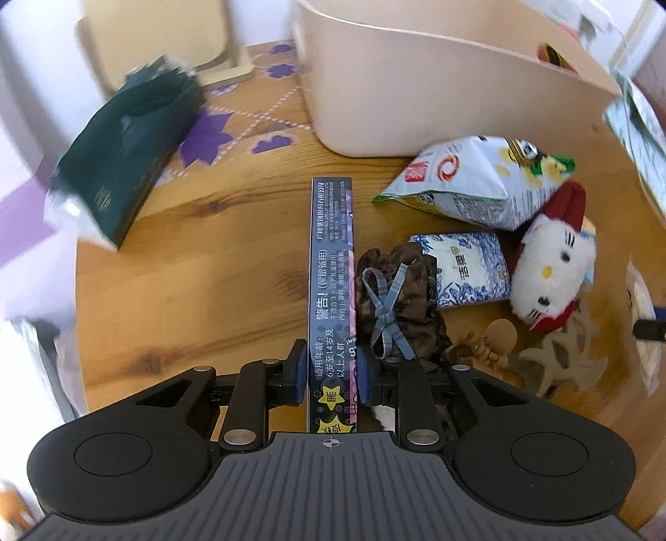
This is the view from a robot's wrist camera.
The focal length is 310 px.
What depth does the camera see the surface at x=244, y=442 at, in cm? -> 5.7 cm.
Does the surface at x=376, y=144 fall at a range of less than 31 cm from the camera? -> Yes
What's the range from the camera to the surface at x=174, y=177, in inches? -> Somewhere near 8.5 in.
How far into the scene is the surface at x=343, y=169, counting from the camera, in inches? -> 8.8 in or so.
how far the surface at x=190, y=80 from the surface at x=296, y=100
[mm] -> roughly 99 mm
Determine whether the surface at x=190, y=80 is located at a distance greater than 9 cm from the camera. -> Yes
